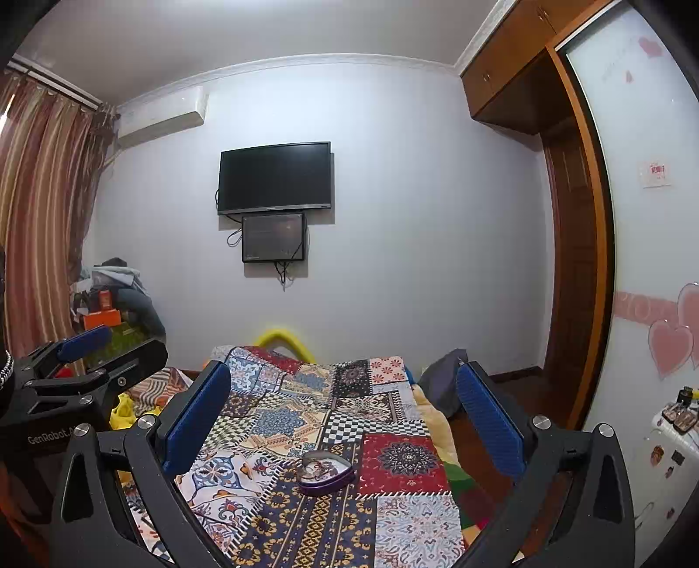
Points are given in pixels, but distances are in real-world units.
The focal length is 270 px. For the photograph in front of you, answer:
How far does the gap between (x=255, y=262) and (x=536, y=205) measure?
83.70 inches

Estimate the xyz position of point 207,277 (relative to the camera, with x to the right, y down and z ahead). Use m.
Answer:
(-0.897, -0.076, 1.657)

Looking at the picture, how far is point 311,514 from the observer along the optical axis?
1.017ft

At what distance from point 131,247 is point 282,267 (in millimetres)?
1266

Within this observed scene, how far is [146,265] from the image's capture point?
1.628 m

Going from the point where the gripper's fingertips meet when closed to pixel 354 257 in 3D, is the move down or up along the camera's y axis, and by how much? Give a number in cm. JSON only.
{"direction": "up", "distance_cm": 23.4}

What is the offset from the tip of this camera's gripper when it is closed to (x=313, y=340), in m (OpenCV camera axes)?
(-0.178, 0.292, 1.584)

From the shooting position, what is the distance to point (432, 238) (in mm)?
1659

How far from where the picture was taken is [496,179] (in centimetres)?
162.4

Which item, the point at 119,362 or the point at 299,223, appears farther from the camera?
the point at 299,223

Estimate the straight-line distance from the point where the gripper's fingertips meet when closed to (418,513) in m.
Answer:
0.350

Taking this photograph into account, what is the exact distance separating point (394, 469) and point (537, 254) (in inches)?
79.20

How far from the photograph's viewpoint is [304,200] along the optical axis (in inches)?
61.23

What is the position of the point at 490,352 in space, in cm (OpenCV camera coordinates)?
(111.9, 47.8, 176.3)

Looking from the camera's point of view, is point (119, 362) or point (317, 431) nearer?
point (119, 362)

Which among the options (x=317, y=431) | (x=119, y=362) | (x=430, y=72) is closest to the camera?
(x=119, y=362)

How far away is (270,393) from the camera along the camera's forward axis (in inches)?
32.04

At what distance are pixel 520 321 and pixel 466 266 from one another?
677 millimetres

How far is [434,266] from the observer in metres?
1.679

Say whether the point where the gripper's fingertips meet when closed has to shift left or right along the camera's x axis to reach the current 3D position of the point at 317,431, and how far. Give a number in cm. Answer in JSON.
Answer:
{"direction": "left", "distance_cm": 5.4}

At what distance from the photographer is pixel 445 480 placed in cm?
35.9

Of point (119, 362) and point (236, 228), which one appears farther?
point (236, 228)

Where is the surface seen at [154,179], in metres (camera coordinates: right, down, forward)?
(-1.416, -0.832, 1.565)

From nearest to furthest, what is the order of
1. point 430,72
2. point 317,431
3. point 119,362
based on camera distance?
1. point 119,362
2. point 317,431
3. point 430,72

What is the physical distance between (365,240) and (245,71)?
5.431 feet

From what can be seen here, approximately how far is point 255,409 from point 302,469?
0.354 metres

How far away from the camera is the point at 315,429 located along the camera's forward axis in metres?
0.558
